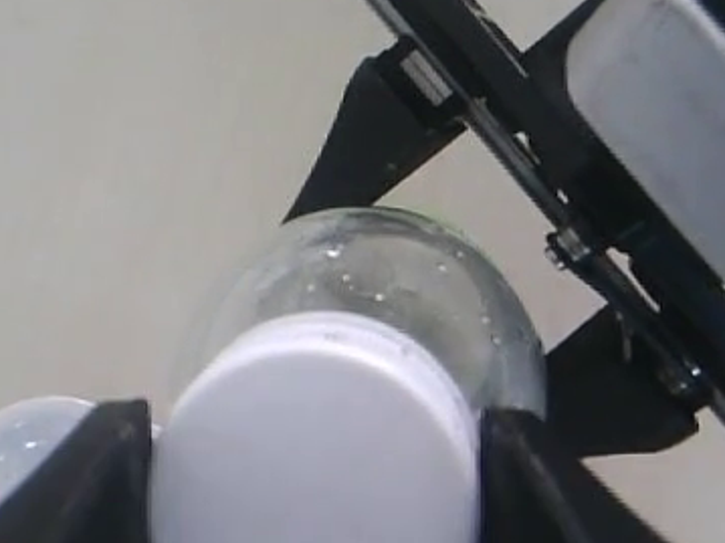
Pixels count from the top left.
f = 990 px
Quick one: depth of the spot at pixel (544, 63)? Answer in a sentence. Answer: I'd say 7.9 inches.
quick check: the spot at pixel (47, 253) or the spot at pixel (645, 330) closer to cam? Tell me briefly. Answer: Going with the spot at pixel (645, 330).
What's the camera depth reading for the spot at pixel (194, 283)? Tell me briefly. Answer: About 13.3 inches from the camera.
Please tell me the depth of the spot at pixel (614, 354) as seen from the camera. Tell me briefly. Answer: Maybe 8.6 inches.
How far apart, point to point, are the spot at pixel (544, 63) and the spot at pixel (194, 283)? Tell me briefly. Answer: Best guess: 6.8 inches.
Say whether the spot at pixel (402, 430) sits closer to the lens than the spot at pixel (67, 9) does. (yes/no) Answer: Yes.
